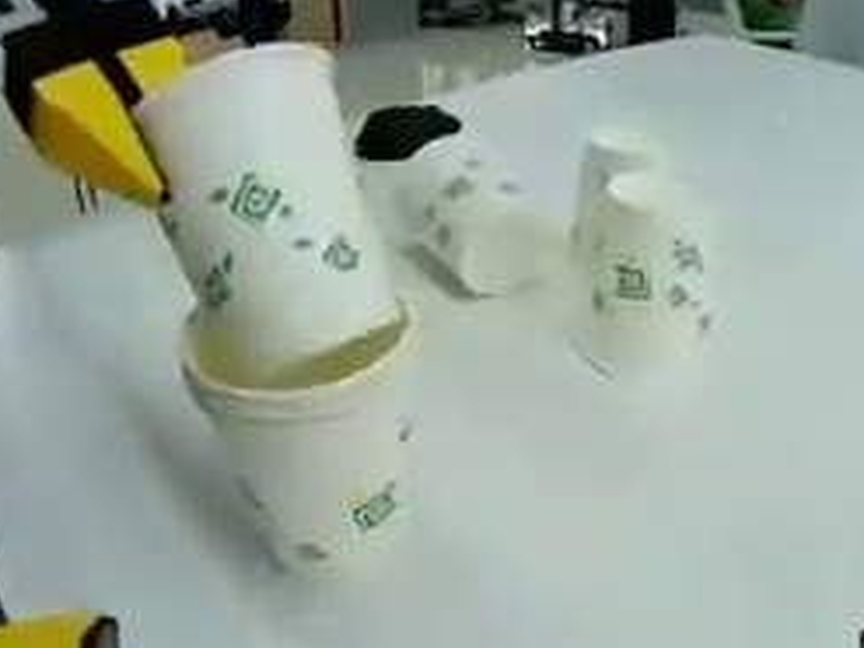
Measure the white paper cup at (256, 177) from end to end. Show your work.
True span ≈ 8.5 cm
Endpoints: (222, 56), (309, 359)
Span in pixels = √((309 − 222)² + (359 − 56)²) = 315 px
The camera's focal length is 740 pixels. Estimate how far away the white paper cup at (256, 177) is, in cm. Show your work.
Distance = focal length × true span / span in pixels = 740 × 8.5 / 315 = 20.0 cm
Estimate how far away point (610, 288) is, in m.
0.339
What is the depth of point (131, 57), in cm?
19.3
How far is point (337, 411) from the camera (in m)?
0.200
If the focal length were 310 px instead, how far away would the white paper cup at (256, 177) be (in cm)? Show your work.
Distance = focal length × true span / span in pixels = 310 × 8.5 / 315 = 8.4 cm
